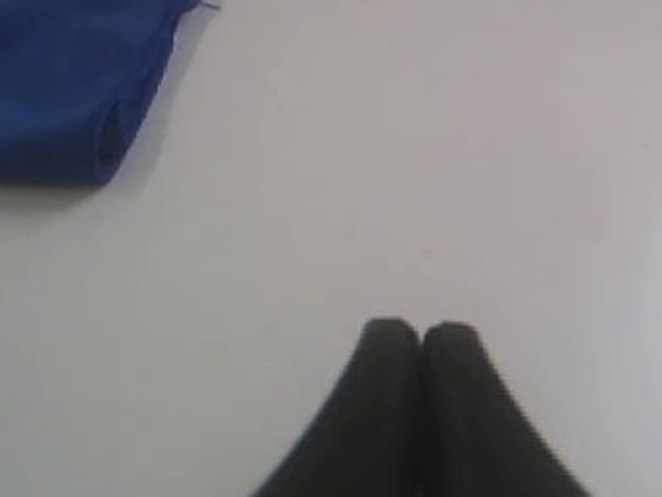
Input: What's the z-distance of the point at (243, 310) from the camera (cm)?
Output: Roughly 33.8cm.
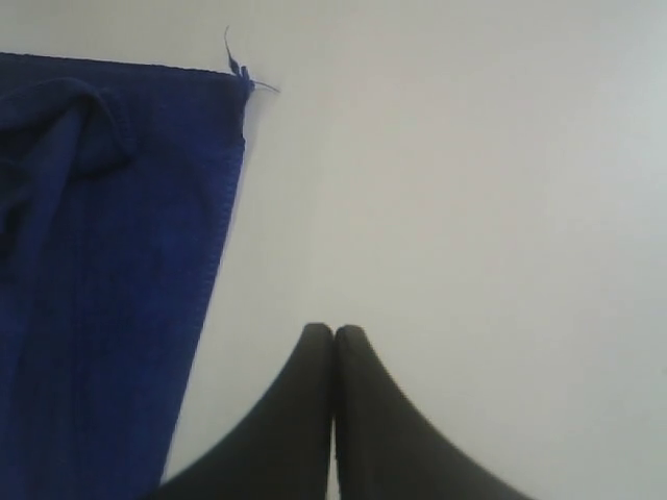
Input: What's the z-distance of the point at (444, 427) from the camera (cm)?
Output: Roughly 23.7cm.
